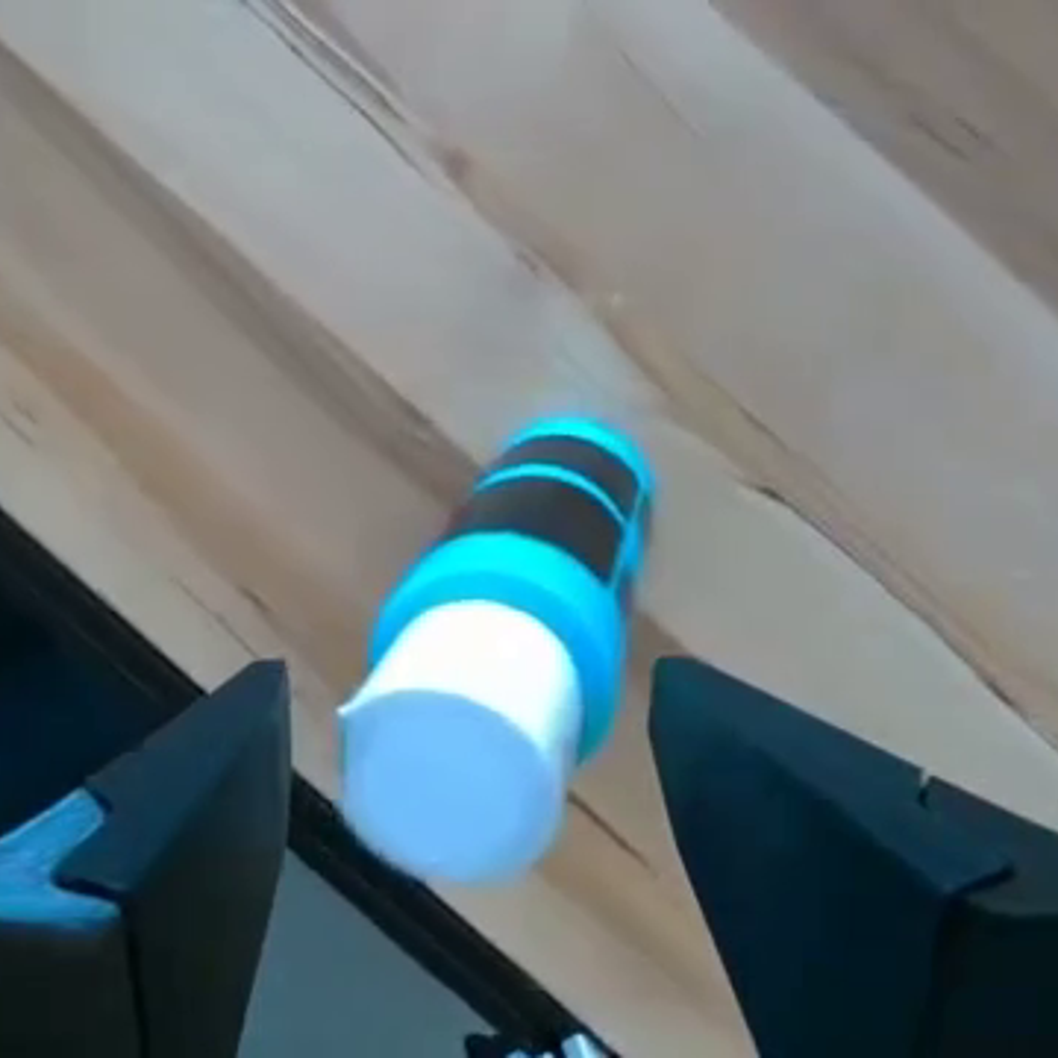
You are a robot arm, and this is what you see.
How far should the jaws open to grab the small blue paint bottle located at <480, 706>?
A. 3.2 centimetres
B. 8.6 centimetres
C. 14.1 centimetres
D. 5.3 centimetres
A

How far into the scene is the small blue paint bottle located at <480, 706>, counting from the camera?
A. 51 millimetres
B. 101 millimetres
B

